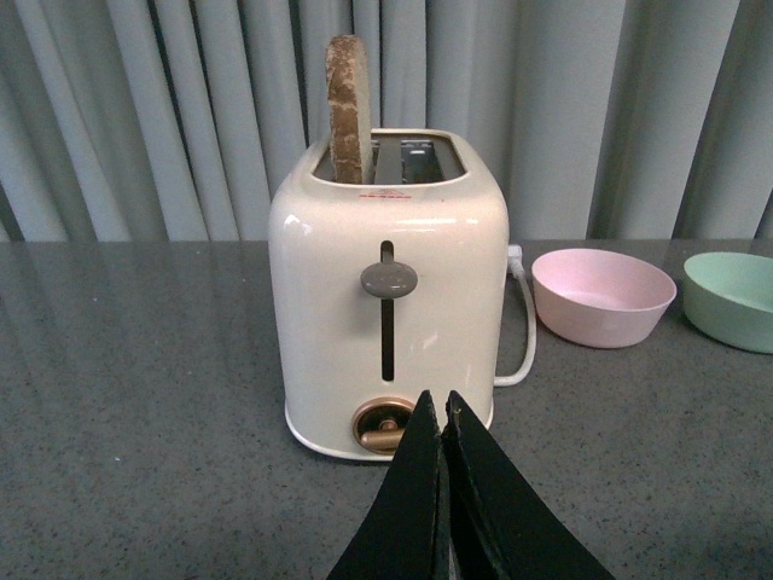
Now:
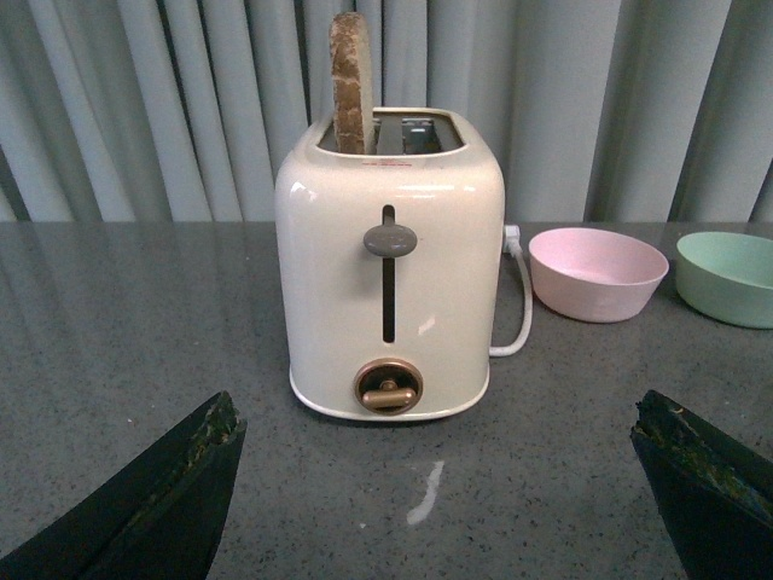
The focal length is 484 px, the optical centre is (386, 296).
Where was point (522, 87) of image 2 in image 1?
[523, 104]
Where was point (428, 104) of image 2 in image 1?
[427, 122]
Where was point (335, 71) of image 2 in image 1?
[331, 96]
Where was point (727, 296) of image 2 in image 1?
[738, 321]
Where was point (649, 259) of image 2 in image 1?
[656, 282]
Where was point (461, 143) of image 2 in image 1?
[463, 169]
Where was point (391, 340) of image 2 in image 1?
[391, 378]
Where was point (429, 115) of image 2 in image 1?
[429, 136]
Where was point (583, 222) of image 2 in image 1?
[587, 240]
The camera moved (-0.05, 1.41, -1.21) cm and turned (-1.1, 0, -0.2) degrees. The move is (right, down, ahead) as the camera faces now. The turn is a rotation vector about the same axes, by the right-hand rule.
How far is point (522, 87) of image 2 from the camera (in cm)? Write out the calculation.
Match in image 1: (523, 104)
Lens distortion: small
Without the rotation = (523, 104) rotated by (1.1, 0, 0.2) degrees = (525, 94)
Shift in y = 94 − 87 = 7 px, too small to triangulate
Depth ≈ 56.6 cm
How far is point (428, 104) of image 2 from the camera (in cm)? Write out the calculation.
Match in image 1: (427, 122)
Lens distortion: small
Without the rotation = (427, 122) rotated by (1.1, 0, 0.2) degrees = (428, 112)
Shift in y = 112 − 104 = 8 px, too small to triangulate
Depth ≈ 55.0 cm
